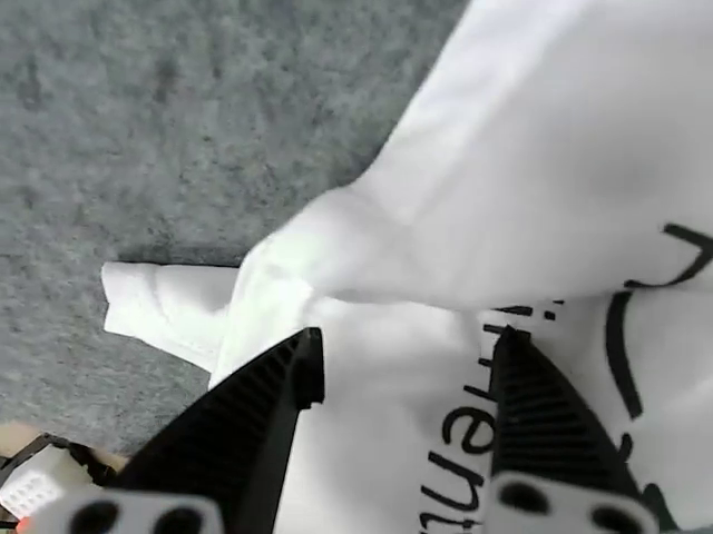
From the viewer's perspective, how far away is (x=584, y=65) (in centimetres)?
11.5

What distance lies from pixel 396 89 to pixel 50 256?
137mm

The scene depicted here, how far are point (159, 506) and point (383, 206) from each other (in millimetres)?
97

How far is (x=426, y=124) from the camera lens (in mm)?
130

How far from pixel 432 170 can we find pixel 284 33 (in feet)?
0.167

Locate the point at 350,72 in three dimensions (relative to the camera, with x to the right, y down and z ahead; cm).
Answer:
(0.2, -4.5, 12.2)

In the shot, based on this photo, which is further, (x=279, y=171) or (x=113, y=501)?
(x=279, y=171)

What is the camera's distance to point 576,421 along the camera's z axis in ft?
0.307

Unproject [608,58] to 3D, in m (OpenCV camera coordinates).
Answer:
(0.059, -0.045, 0.113)

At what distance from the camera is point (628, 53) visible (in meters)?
0.112

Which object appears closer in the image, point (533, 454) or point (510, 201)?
point (533, 454)

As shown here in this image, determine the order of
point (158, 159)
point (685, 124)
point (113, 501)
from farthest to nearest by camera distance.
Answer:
point (158, 159)
point (685, 124)
point (113, 501)

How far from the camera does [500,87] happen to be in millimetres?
120

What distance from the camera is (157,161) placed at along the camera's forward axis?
14.9cm

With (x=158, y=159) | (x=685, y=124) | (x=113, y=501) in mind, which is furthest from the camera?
(x=158, y=159)

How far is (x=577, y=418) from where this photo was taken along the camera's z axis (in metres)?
0.094

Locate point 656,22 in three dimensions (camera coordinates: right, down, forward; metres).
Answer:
(0.066, -0.050, 0.107)

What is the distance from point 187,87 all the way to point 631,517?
0.131m

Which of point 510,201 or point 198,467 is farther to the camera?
point 510,201

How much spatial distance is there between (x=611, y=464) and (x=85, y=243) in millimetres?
166

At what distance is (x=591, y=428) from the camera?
91mm

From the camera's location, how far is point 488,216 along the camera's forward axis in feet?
0.457
